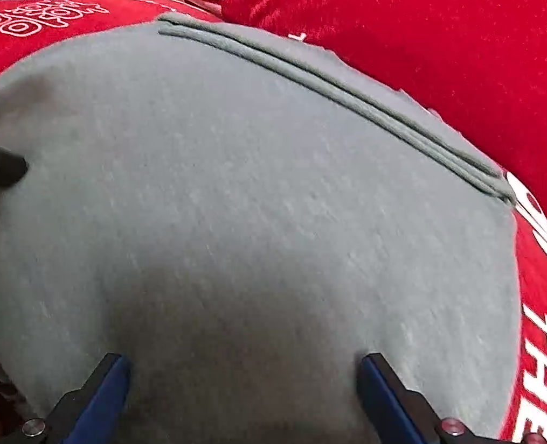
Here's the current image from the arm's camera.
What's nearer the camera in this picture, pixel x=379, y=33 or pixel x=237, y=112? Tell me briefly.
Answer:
pixel x=237, y=112
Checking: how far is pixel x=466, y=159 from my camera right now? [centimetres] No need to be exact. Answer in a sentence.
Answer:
That's 27 cm.
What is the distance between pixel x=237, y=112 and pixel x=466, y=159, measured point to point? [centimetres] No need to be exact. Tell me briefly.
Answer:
roughly 22 cm
